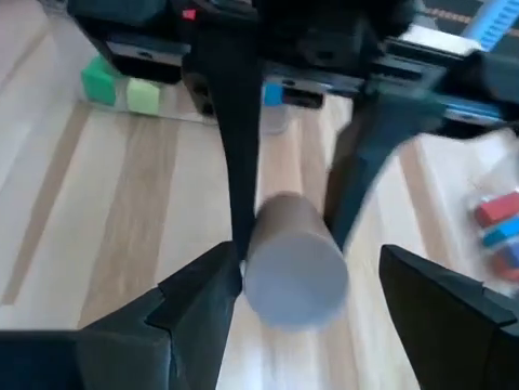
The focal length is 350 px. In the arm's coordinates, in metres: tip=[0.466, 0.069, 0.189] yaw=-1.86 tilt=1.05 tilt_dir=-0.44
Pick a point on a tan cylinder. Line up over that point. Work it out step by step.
Tan cylinder: pixel (296, 270)
Where the gripper would land: (314, 255)
Gap right in the image ~ -0.003 m
Gap up in the image ~ -0.003 m
Image right, in the arm's axes = (cos(yaw), sin(yaw)) = (cos(-1.86), sin(-1.86)) = (-0.285, -0.958)
Image up, in the arm's axes = (-sin(yaw), cos(yaw)) = (0.958, -0.285)
Move = gap right * image right + gap up * image up = -0.003 * (-0.285, -0.958) + (-0.003) * (0.958, -0.285) = (-0.002, 0.004) m
New position = tip + move = (0.466, 0.069) + (-0.002, 0.004) = (0.464, 0.073) m
Length of the move = sqrt((-0.002)**2 + 0.004**2) = 0.004 m
Lined up already (within 0.02 m)? 0.004 < 0.02, so yes
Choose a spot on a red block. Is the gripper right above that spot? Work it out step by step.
Red block: pixel (503, 207)
Where the gripper would land: (314, 255)
Gap right in the image ~ 0.299 m
Gap up in the image ~ 0.189 m
Image right, in the arm's axes = (cos(yaw), sin(yaw)) = (cos(-1.86), sin(-1.86)) = (-0.285, -0.958)
Image up, in the arm's axes = (-sin(yaw), cos(yaw)) = (0.958, -0.285)
Move = gap right * image right + gap up * image up = 0.299 * (-0.285, -0.958) + 0.189 * (0.958, -0.285) = (0.096, -0.340) m
New position = tip + move = (0.466, 0.069) + (0.096, -0.340) = (0.562, -0.271) m
Length of the move = sqrt(0.096**2 + (-0.340)**2) = 0.353 m
Lined up (within 0.02 m)? 0.353 >= 0.02, so no
